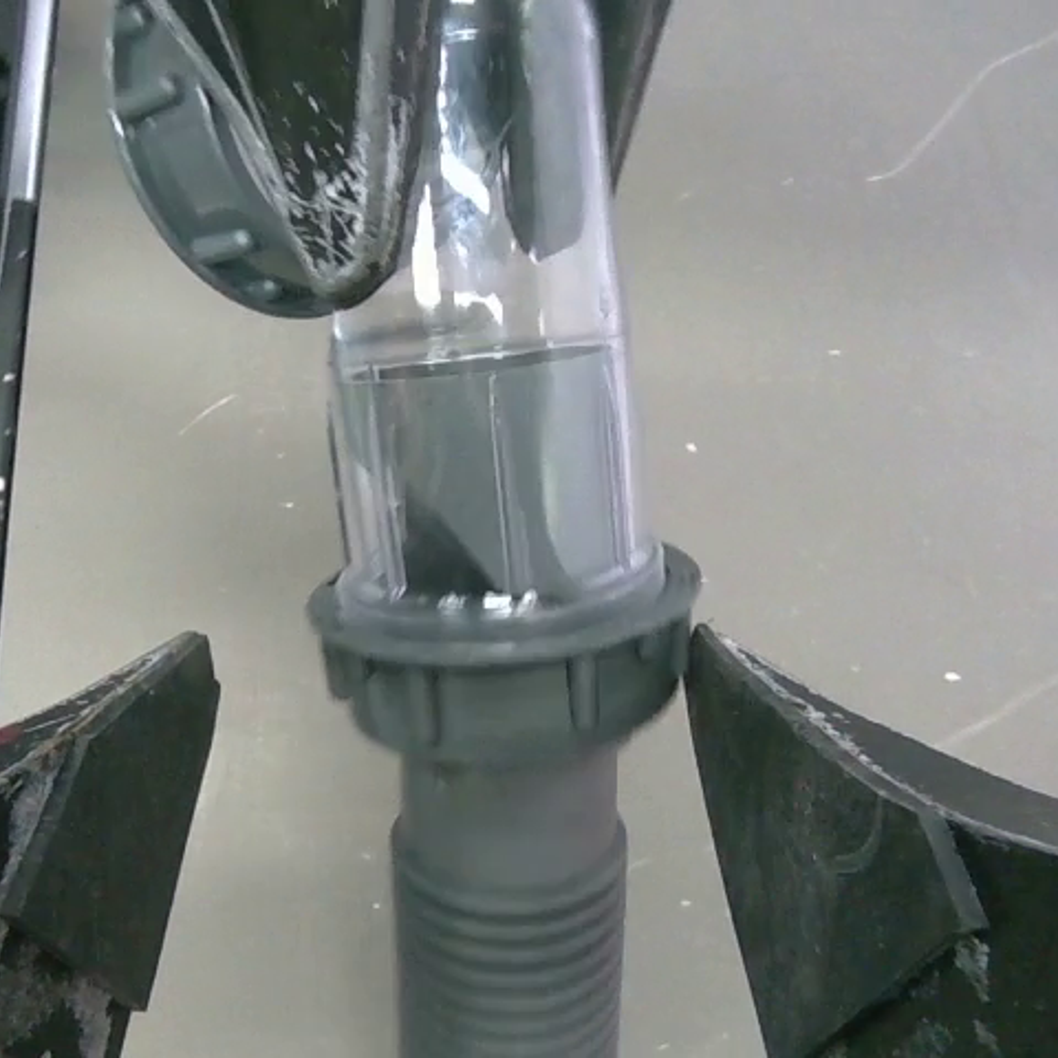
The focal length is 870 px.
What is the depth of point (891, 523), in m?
0.42
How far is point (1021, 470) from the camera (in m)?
0.45
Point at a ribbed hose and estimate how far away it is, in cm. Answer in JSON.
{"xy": [508, 858], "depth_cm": 14.1}
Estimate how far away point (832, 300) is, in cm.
45.3
